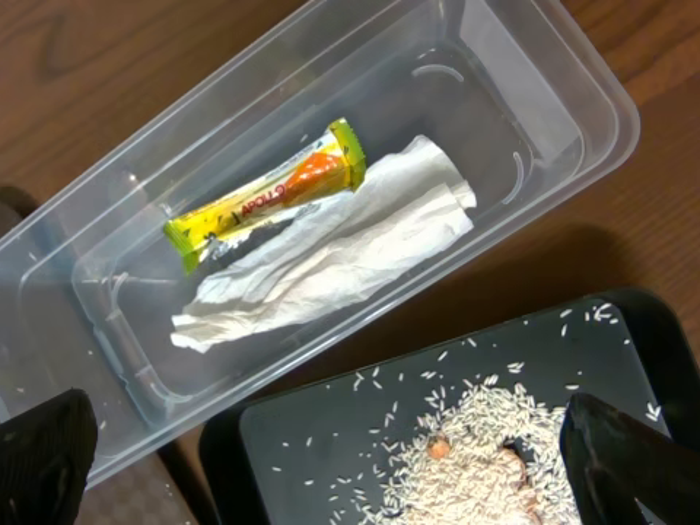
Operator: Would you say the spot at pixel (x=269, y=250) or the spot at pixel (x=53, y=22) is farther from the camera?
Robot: the spot at pixel (x=53, y=22)
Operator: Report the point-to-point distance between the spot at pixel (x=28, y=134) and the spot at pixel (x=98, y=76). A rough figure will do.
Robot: 74 millimetres
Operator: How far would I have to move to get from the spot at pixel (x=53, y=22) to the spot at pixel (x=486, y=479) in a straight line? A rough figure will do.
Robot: 448 millimetres
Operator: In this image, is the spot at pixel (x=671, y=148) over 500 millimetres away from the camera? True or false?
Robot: false
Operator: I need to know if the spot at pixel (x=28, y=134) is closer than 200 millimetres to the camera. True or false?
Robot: false
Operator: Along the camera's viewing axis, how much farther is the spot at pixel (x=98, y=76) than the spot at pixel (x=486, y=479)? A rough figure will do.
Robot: 55 millimetres
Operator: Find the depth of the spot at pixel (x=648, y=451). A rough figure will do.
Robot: 74 millimetres
